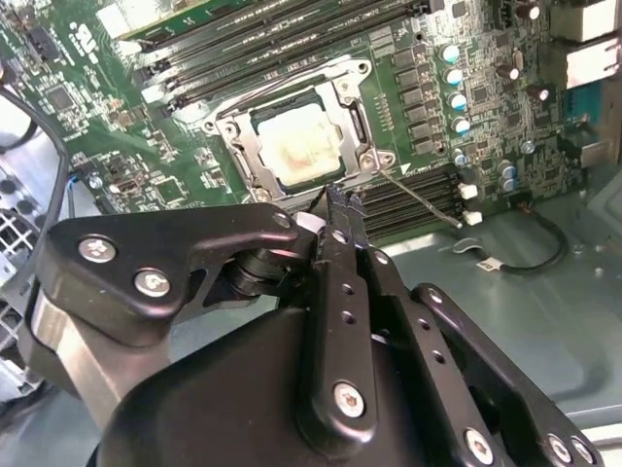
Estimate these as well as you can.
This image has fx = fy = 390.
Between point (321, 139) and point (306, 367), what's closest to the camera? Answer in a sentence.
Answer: Point (306, 367) is closest.
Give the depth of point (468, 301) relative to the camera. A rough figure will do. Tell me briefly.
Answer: Approximately 21 centimetres.
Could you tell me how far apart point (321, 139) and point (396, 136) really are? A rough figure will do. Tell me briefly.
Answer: Roughly 5 centimetres in a straight line.
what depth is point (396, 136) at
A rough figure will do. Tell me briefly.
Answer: Roughly 23 centimetres.
